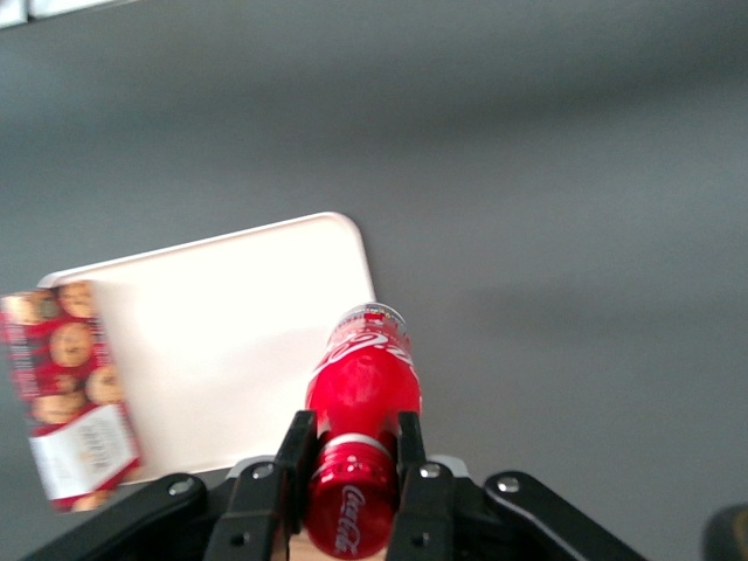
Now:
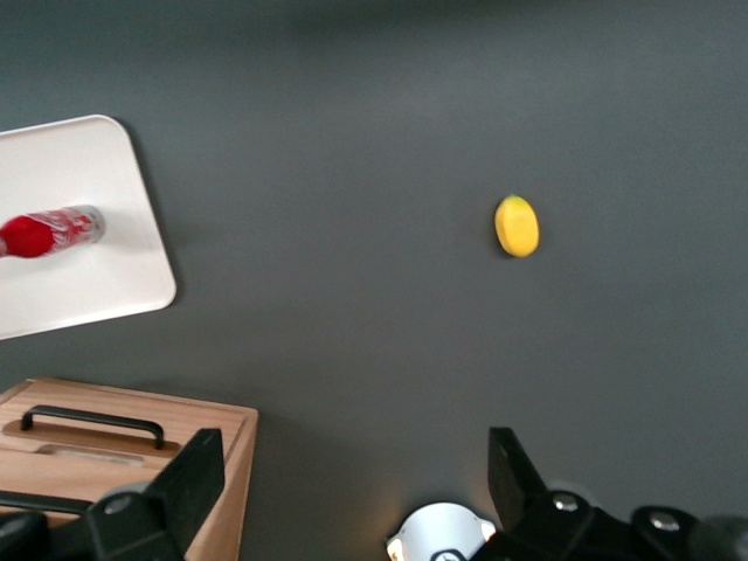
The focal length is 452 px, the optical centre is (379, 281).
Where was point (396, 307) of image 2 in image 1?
[685, 440]
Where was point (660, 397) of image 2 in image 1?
out of view
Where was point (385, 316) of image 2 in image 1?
[668, 451]
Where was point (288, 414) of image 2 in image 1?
out of view
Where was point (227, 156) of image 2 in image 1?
[477, 253]
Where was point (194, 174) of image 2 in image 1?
[435, 276]
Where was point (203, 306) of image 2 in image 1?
[435, 437]
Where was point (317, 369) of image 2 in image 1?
hidden
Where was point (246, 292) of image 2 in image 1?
[489, 420]
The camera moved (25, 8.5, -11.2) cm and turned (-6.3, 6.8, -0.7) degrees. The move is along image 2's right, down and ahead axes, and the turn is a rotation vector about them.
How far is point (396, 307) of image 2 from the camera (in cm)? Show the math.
In image 1: (685, 440)
Lens distortion: small
With the camera's turn undone = (685, 440) rotated by (6.3, -6.8, 0.7) degrees = (603, 380)
Disparity in x = 603 - 396 = 207 px
Pixels from centre = 603 - 379 = 224 px
Depth = (focal length × move right - pixels from centre × move ahead) / disparity = (452 × 25 - 224 × (-11.2)) / 207 = (11300 - (-2508.8)) / 207 = 13808.8 / 207 = 66.7 cm
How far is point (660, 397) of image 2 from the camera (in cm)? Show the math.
In image 1: out of view, so can't triangulate
Depth by eye ≈ 72.0 cm
